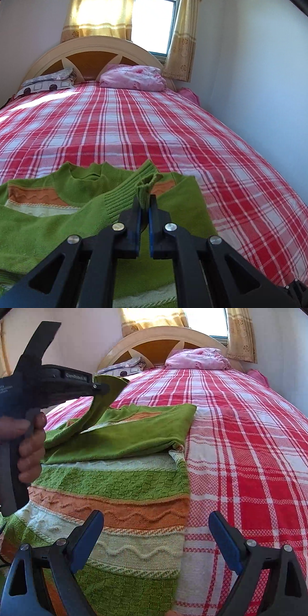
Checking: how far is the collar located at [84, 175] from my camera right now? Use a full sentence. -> From the viewpoint of this photo, the collar located at [84, 175] is 25.4 cm away.
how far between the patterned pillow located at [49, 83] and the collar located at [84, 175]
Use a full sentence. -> The straight-line distance between the patterned pillow located at [49, 83] and the collar located at [84, 175] is 123.6 cm.
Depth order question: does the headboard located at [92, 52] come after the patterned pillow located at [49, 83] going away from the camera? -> Yes.
